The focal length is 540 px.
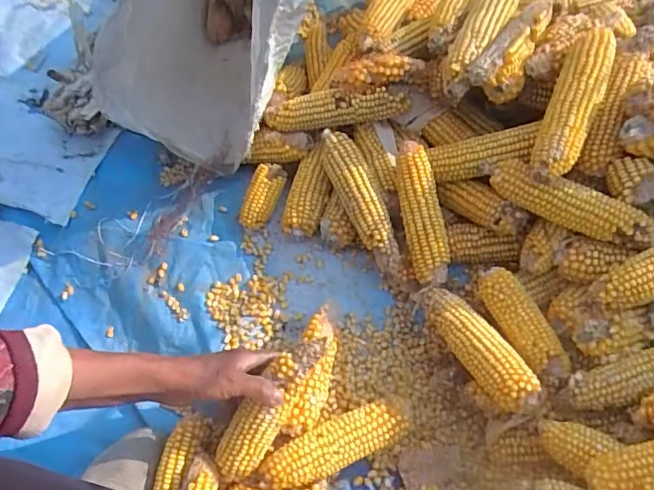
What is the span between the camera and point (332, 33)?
2.812 feet

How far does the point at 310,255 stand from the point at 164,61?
0.335 metres

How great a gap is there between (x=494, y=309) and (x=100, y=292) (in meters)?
0.479

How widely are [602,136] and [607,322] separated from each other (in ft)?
0.596

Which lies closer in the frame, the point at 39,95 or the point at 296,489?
the point at 296,489

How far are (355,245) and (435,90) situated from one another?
0.208 meters

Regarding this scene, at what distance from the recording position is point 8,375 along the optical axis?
0.390 m

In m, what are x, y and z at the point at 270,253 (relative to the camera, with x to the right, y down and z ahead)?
(-0.072, 0.011, 0.684)

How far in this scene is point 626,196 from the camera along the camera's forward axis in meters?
0.514

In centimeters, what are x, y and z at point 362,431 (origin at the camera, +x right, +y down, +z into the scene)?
(3.6, 18.9, 54.6)

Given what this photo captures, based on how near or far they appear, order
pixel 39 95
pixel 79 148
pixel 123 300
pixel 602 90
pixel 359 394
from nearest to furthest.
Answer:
1. pixel 602 90
2. pixel 359 394
3. pixel 123 300
4. pixel 79 148
5. pixel 39 95

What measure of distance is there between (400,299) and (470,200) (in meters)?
0.142

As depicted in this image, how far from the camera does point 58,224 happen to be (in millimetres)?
712

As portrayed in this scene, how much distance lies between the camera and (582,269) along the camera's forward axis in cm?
53.6

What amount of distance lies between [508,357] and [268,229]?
33.1 cm

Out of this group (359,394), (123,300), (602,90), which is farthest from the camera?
(123,300)

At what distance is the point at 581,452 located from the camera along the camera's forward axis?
0.482m

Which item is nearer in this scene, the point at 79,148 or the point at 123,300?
the point at 123,300

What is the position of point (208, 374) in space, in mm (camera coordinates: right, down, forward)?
(-108, 119, 492)

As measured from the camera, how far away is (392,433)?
55.3 centimetres

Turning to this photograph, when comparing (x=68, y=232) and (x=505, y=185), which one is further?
(x=68, y=232)

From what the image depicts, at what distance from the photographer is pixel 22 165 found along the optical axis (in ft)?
2.463

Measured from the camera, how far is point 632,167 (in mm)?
525
